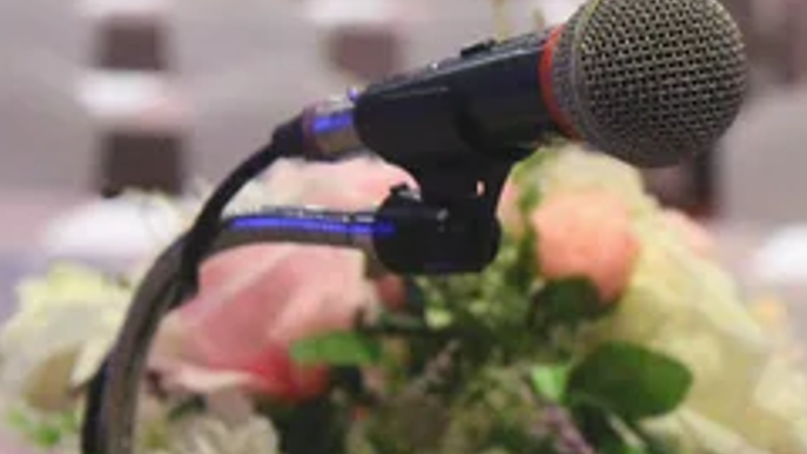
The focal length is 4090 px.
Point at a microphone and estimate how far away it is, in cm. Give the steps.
Location: (553, 89)
Opposite edges: (280, 142), (741, 52)
Apparent size = √((741 - 280)² + (142 - 52)²) = 470 px
Actual size ≈ 13.8 cm
Distance from the camera = focal length × actual size / apparent size = 4090 × 13.8 / 470 = 120.1 cm
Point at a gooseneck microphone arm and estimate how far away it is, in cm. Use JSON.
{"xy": [169, 284], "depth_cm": 135.3}
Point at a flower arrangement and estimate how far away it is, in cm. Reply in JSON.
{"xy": [445, 445], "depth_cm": 152.4}
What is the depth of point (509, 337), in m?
1.53
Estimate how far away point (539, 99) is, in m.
1.21
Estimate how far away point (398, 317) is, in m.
1.51
